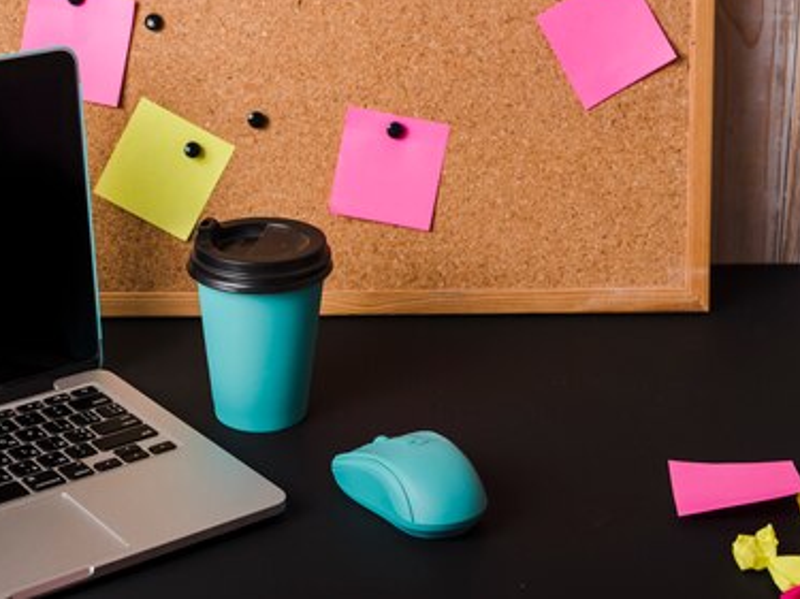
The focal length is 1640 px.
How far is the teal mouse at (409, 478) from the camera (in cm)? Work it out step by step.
Endpoints: (335, 482), (483, 483)
Actual span ~ 8.0 cm
Apparent span = sqrt((483 - 335)**2 + (483 - 482)**2) = 148 px
Distance = focal length * actual span / apparent span = 1640 * 8.0 / 148 = 88.6 cm
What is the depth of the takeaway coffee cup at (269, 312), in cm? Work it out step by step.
Endpoints: (259, 217), (259, 433)
Actual span ~ 13.2 cm
Apparent span = 433 - 217 = 216 px
Distance = focal length * actual span / apparent span = 1640 * 13.2 / 216 = 100.2 cm
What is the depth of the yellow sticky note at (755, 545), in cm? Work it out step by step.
Endpoints: (731, 547), (778, 547)
Actual span ~ 2.5 cm
Apparent span = 778 - 731 = 47 px
Distance = focal length * actual span / apparent span = 1640 * 2.5 / 47 = 87.2 cm
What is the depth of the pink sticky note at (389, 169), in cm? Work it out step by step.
Endpoints: (399, 116), (378, 223)
Actual span ~ 7.7 cm
Apparent span = sqrt((399 - 378)**2 + (223 - 116)**2) = 109 px
Distance = focal length * actual span / apparent span = 1640 * 7.7 / 109 = 115.9 cm
